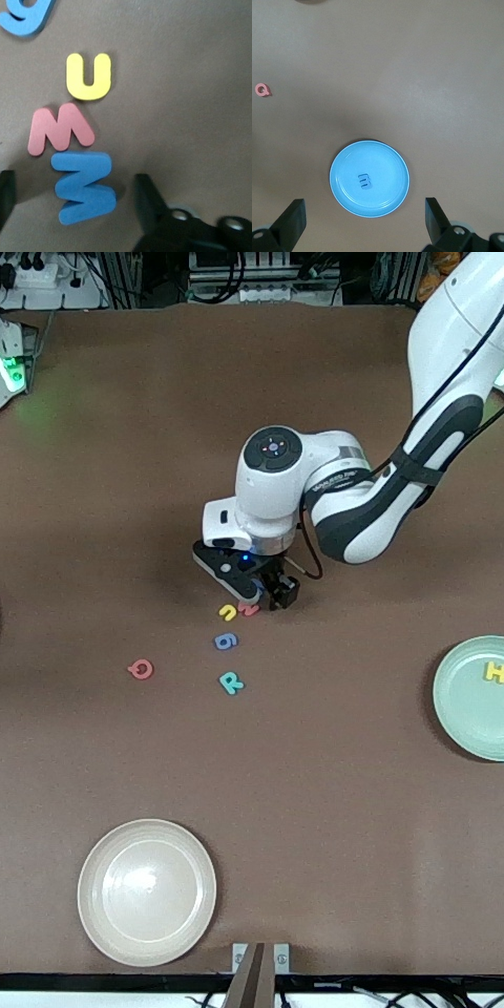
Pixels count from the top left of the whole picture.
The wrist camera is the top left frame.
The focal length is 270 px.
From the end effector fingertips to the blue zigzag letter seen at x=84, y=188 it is 1.0 in.
